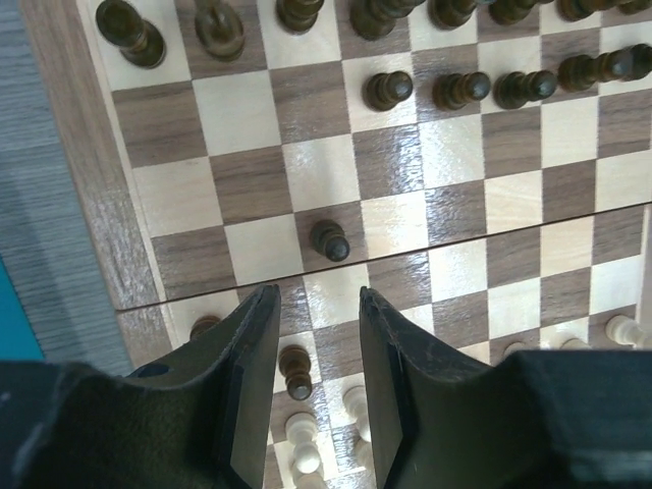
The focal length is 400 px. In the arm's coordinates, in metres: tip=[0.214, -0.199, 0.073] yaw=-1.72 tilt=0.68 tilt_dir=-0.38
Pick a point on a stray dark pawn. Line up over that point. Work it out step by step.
Stray dark pawn: pixel (329, 240)
Spot straight below the gripper: (304, 269)
Offset right in the image ≈ 0.006 m
Offset up in the image ≈ 0.018 m
Image right, in the arm's axes = (cos(yaw), sin(yaw)) = (cos(-1.72), sin(-1.72)) = (-0.149, -0.989)
Image up, in the arm's axes = (-sin(yaw), cos(yaw)) = (0.989, -0.149)
Move = offset right × image right + offset up × image up = 0.006 × (-0.149, -0.989) + 0.018 × (0.989, -0.149) = (0.017, -0.009) m
Goal = tip + move = (0.214, -0.199) + (0.017, -0.009) = (0.231, -0.208) m
Distance to move = √(0.017² + (-0.009)²) = 0.019 m
Lined up before the move (within 0.02 m)? 0.019 < 0.02, so yes
